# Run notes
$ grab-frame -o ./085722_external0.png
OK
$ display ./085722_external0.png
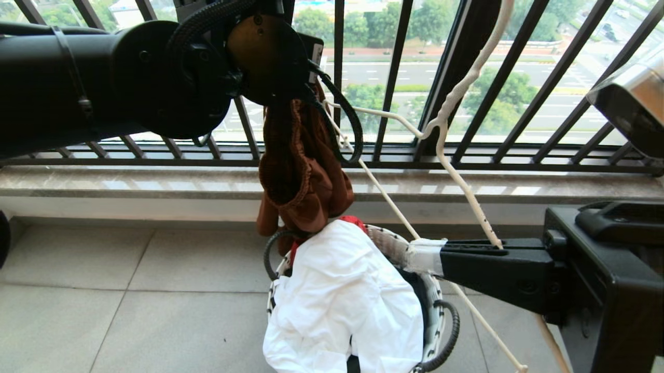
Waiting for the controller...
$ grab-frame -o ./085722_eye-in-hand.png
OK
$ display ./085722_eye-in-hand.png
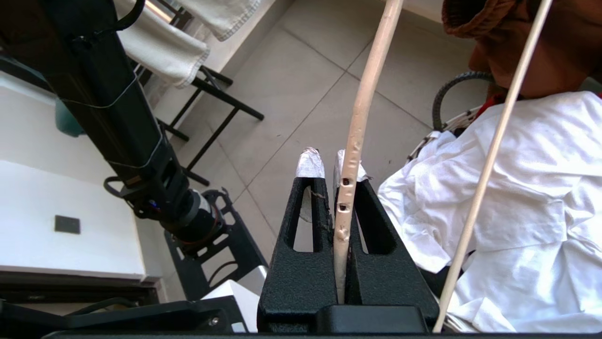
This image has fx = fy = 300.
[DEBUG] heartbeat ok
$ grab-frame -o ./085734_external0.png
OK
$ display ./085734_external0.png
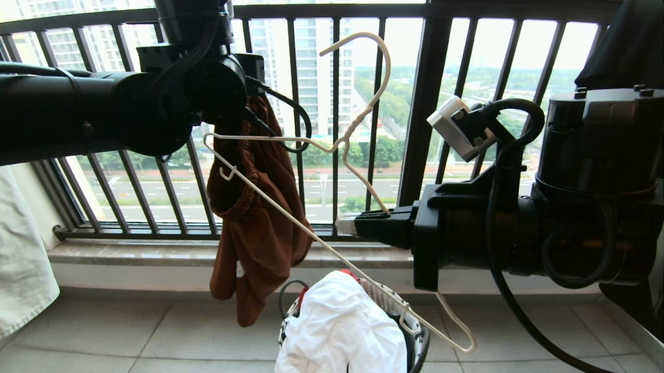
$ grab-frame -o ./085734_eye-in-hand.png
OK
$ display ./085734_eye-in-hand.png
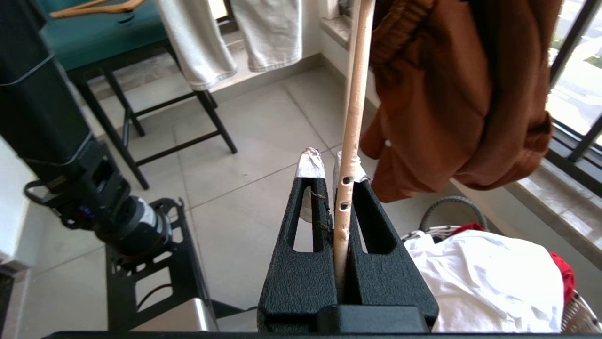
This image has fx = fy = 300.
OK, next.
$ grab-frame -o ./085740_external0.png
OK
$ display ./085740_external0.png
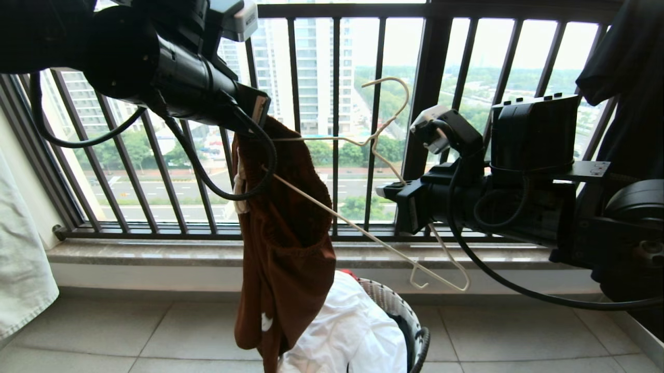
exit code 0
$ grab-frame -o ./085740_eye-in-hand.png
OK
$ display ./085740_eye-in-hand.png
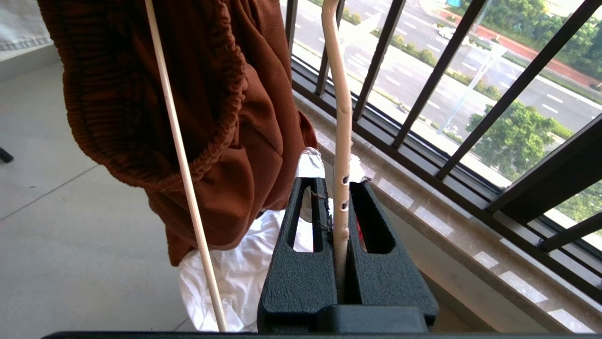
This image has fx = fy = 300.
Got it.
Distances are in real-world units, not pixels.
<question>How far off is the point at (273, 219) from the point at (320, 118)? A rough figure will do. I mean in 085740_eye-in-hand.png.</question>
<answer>~406 mm.</answer>
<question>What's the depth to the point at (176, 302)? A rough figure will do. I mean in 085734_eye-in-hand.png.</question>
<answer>~490 mm.</answer>
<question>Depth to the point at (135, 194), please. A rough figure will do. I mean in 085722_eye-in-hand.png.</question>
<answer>~481 mm.</answer>
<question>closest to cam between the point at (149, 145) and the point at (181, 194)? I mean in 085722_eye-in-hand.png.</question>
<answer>The point at (149, 145).</answer>
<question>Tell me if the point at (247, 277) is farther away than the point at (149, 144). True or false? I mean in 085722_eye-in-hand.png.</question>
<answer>True.</answer>
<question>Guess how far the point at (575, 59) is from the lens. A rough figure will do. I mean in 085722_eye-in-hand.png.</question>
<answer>~364 mm.</answer>
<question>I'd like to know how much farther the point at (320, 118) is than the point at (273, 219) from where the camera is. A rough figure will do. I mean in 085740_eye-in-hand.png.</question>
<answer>~307 mm.</answer>
